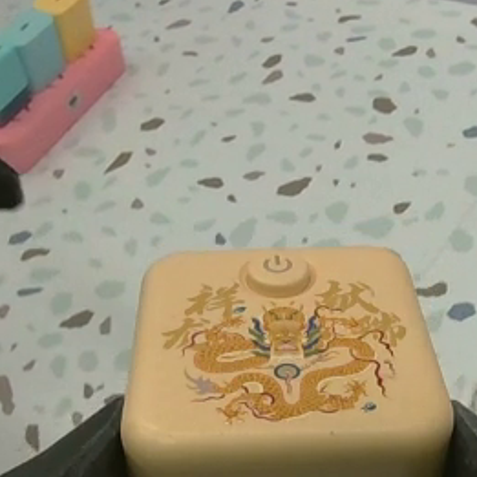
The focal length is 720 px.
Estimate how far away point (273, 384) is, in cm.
12.2
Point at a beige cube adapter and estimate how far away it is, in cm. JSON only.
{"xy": [287, 412], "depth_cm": 11.7}
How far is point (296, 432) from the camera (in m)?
0.115
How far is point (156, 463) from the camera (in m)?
0.115
